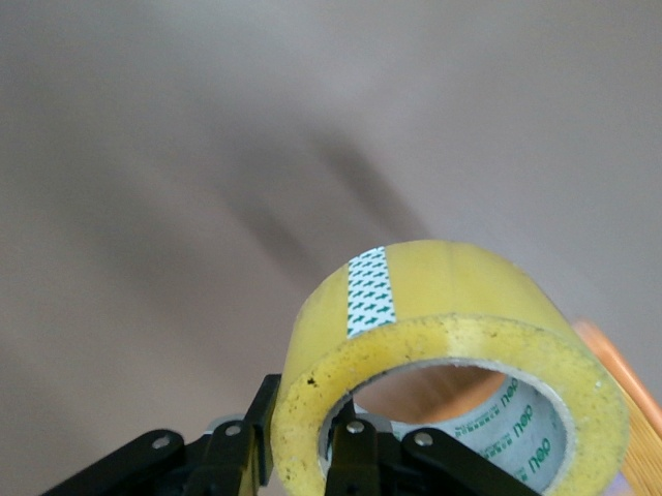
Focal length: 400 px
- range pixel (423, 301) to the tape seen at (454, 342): 1.4 centimetres
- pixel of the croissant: Croissant not visible
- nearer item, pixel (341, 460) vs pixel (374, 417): Pixel (341, 460)
